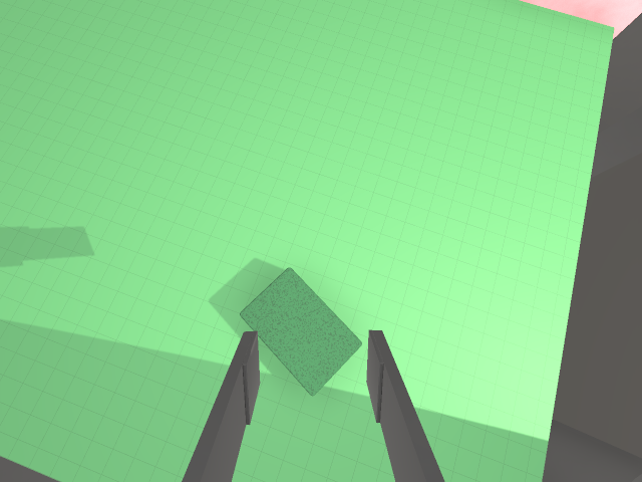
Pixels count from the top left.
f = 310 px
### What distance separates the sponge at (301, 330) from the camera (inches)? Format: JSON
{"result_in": 11.1}

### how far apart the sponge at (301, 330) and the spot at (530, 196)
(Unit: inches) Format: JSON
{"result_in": 12.0}

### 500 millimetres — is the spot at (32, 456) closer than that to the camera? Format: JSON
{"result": true}

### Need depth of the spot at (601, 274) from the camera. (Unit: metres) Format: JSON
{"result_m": 0.604}

